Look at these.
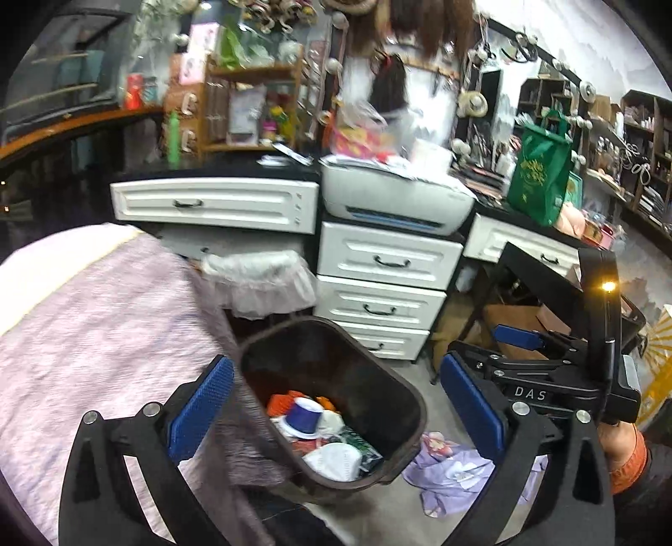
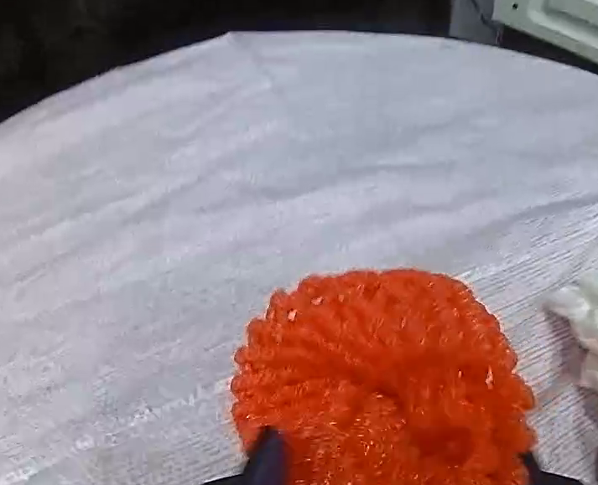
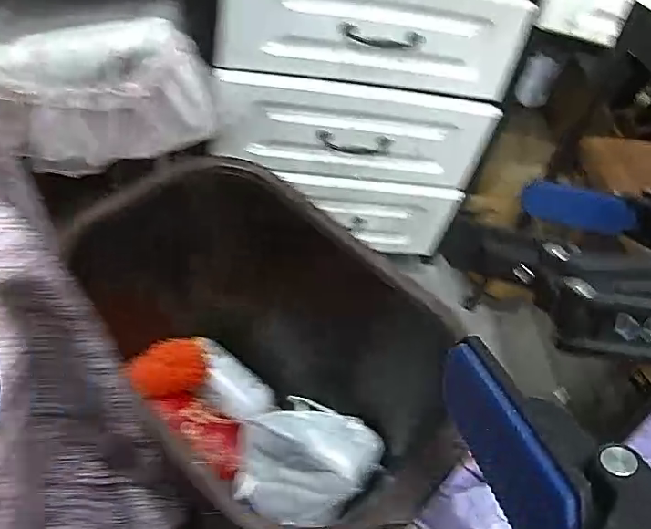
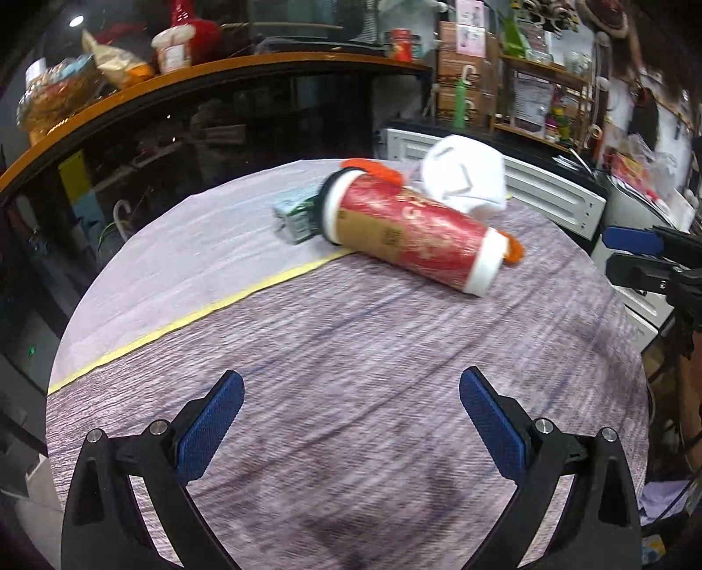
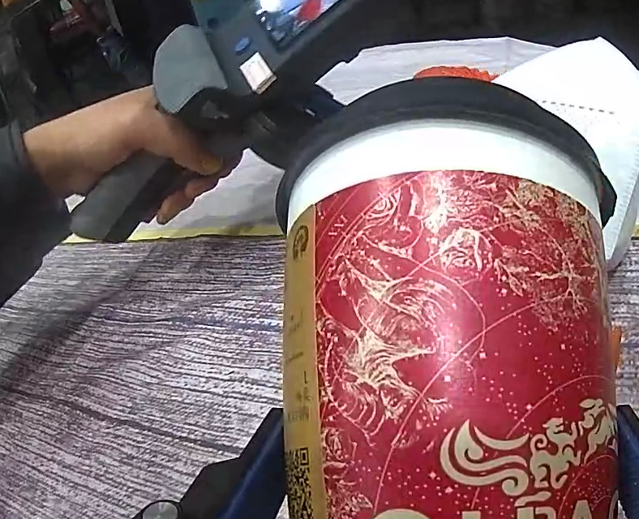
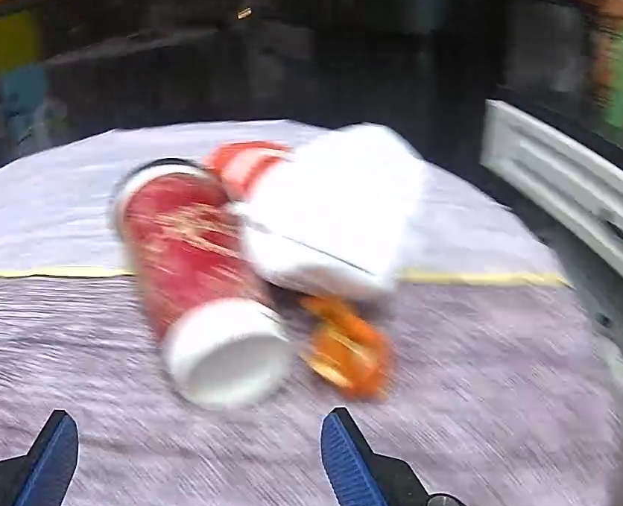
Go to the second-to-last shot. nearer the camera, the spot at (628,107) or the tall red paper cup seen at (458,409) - The tall red paper cup seen at (458,409)
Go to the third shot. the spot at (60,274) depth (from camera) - 20.3 centimeters
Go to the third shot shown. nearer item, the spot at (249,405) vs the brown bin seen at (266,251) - The brown bin seen at (266,251)
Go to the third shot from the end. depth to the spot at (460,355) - 19.8 centimeters
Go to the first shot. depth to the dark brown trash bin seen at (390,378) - 39.4 centimeters
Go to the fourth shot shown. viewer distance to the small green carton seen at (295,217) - 29.3 centimeters
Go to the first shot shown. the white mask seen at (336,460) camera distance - 39.8 centimeters
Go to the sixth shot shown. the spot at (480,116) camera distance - 141.3 centimeters
